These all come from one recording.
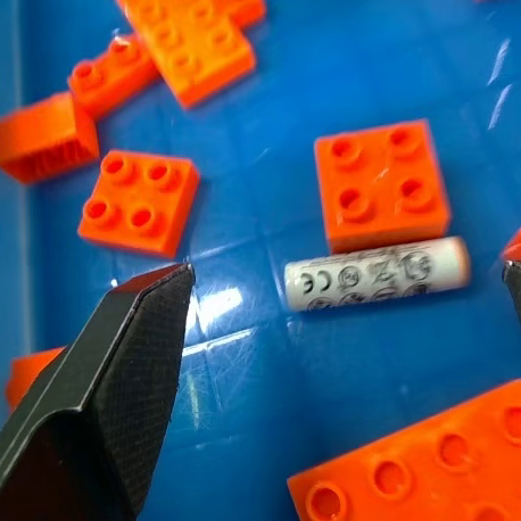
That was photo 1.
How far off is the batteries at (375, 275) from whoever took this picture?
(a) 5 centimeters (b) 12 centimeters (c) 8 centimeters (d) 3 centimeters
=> (b) 12 centimeters
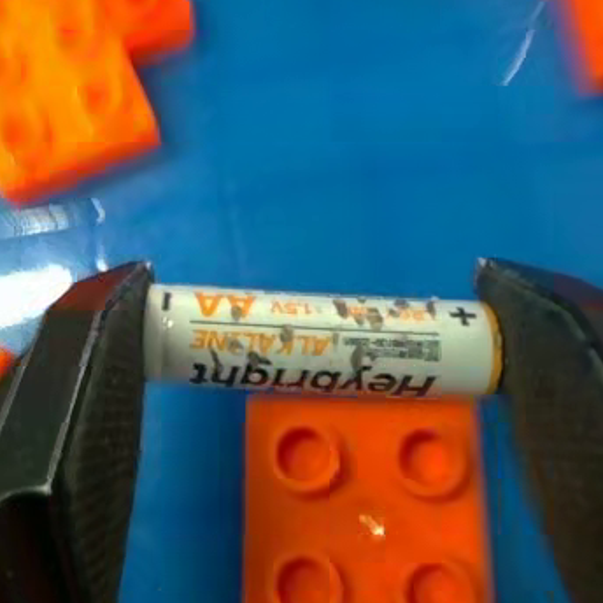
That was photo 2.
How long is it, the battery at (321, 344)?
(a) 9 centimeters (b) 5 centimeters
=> (b) 5 centimeters
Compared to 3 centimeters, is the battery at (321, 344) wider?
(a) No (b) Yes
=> (a) No
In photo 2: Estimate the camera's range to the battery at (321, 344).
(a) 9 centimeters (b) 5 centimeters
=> (a) 9 centimeters
